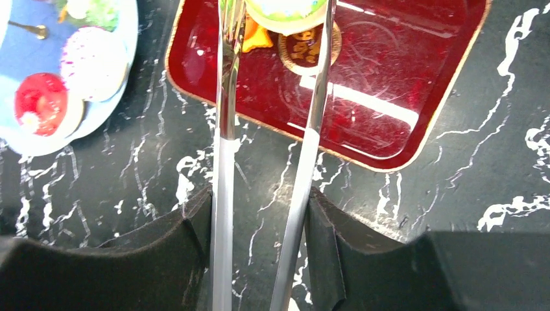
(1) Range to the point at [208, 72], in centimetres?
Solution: 27.2 cm
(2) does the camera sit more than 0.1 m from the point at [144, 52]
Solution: Yep
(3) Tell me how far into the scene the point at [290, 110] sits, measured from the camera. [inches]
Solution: 10.3 in
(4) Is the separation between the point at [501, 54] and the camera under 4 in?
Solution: Nope
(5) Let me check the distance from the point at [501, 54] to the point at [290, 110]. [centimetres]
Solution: 17.7 cm
